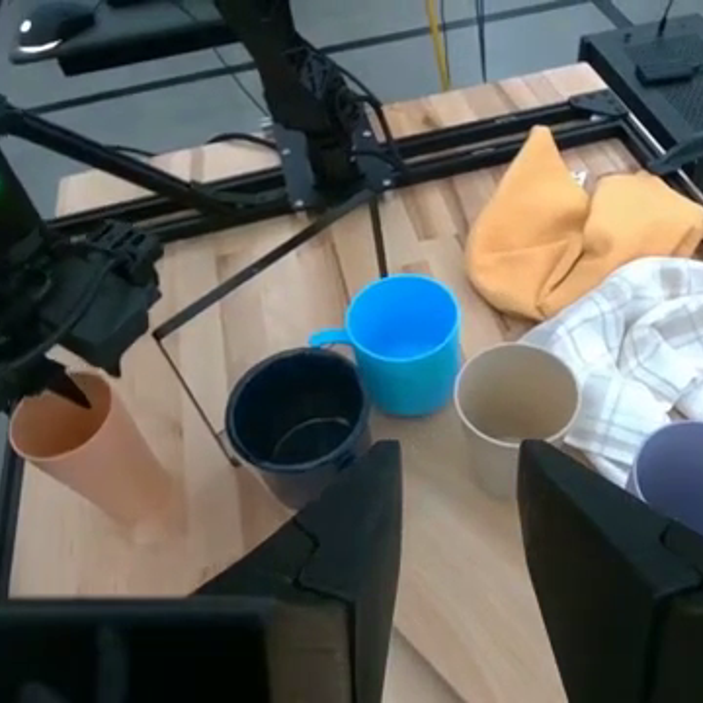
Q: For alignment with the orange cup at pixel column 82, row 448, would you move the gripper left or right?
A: Left for the orange cup at pixel column 82, row 448.
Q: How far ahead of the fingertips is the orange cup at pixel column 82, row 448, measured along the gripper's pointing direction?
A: Approximately 11.6 in.
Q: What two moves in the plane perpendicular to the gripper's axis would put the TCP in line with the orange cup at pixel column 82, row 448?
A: Move 9.4 in to the left and 6.3 in down.
